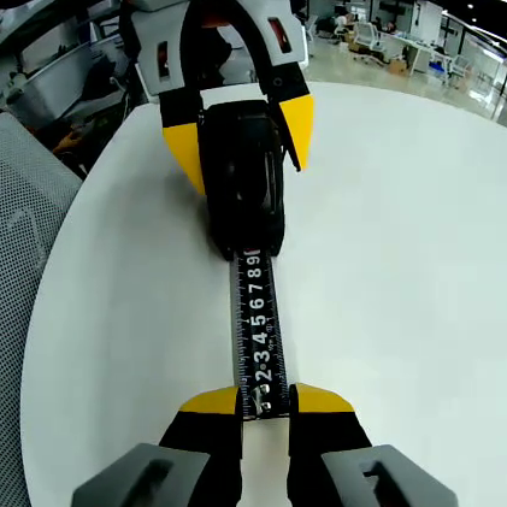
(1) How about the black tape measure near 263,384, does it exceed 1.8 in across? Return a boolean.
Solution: False
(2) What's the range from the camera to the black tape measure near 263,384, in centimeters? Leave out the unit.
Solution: 10.6
